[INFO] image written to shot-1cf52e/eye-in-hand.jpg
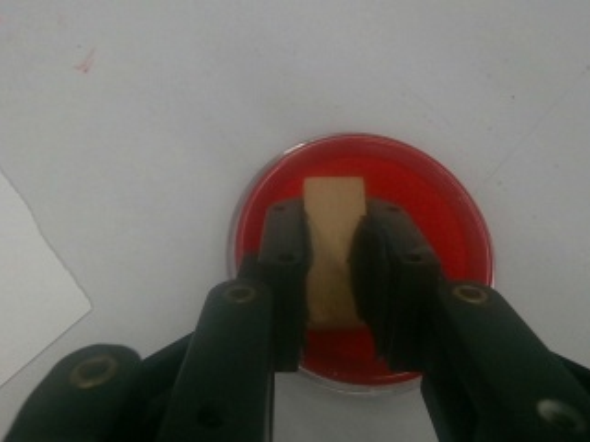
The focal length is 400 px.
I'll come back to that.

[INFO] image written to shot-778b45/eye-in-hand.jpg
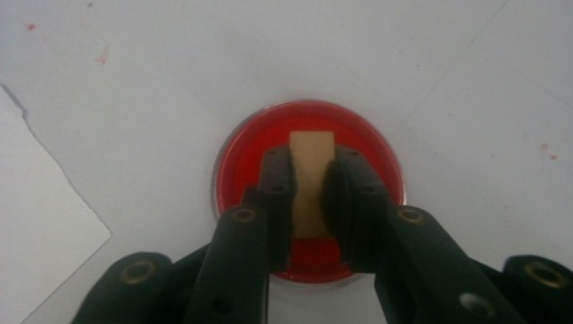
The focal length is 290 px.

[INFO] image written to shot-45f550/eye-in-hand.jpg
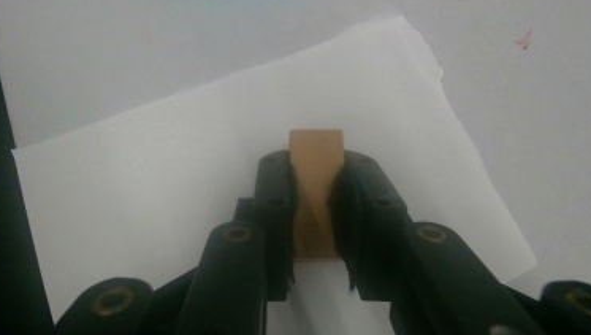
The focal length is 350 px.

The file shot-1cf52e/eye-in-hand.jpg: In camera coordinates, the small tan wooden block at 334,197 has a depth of 95 mm.
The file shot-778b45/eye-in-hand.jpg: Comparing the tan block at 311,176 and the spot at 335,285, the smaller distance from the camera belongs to the tan block at 311,176.
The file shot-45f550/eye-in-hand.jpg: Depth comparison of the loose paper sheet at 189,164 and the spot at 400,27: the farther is the spot at 400,27.
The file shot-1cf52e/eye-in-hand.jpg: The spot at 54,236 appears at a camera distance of 130 mm.
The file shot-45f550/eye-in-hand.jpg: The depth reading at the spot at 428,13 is 147 mm.
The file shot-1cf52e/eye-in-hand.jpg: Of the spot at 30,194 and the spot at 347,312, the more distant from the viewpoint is the spot at 30,194.
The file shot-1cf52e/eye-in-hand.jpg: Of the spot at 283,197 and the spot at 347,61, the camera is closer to the spot at 283,197.
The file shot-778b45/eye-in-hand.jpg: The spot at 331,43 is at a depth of 160 mm.
